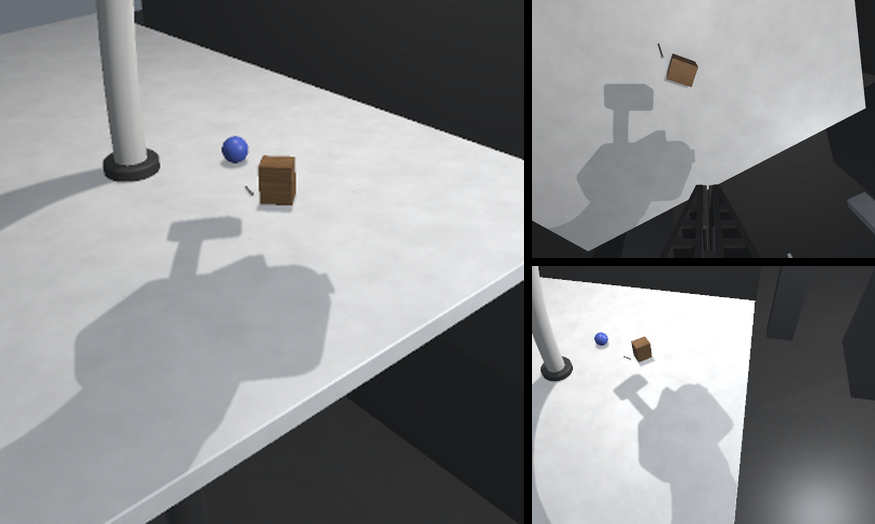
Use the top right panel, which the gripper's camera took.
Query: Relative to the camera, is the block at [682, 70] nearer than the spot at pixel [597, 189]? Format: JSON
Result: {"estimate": true}
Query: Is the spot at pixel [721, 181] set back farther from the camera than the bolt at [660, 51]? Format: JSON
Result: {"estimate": true}
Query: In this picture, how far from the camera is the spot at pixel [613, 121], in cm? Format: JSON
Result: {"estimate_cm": 42.4}
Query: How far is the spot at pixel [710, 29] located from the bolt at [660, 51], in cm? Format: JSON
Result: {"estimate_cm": 10.4}
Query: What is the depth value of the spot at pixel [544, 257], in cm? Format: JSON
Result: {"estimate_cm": 202.7}
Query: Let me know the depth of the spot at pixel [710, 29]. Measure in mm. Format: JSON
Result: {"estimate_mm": 363}
